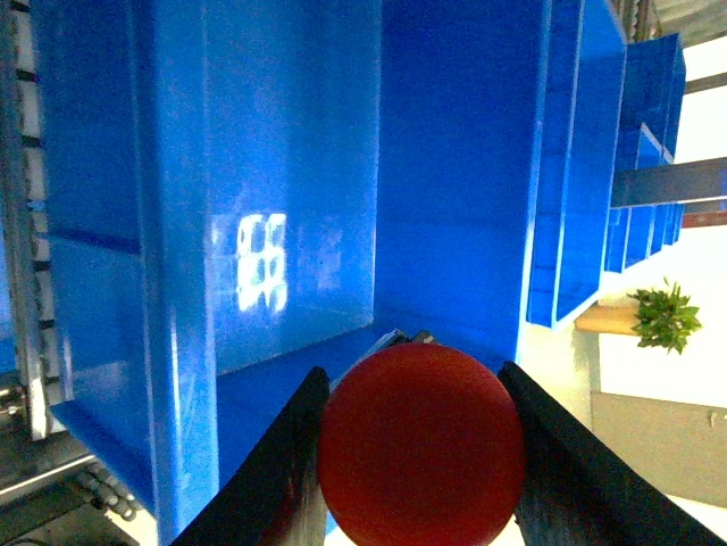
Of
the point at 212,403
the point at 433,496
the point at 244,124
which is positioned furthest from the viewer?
the point at 244,124

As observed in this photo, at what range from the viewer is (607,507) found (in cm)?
6.1

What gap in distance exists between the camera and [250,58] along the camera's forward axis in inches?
13.71

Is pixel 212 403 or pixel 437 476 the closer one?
pixel 437 476

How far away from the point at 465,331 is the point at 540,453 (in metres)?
0.373

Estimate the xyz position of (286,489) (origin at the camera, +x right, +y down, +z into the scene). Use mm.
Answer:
(-11, 31, 67)

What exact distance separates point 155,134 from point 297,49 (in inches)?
11.55

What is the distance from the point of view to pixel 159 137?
0.131 metres

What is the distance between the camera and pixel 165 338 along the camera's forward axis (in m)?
0.141

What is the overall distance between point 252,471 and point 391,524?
25 millimetres

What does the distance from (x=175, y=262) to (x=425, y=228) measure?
13.36 inches

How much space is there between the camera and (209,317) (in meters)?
0.151

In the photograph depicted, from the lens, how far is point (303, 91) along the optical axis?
0.390 metres

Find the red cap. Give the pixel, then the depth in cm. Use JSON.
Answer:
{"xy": [420, 444], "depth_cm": 7.8}

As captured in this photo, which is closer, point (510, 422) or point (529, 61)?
point (510, 422)

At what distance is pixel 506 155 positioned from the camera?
1.294ft

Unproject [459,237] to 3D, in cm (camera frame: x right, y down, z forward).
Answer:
(9.3, -4.0, 43.2)

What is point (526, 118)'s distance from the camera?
0.380m
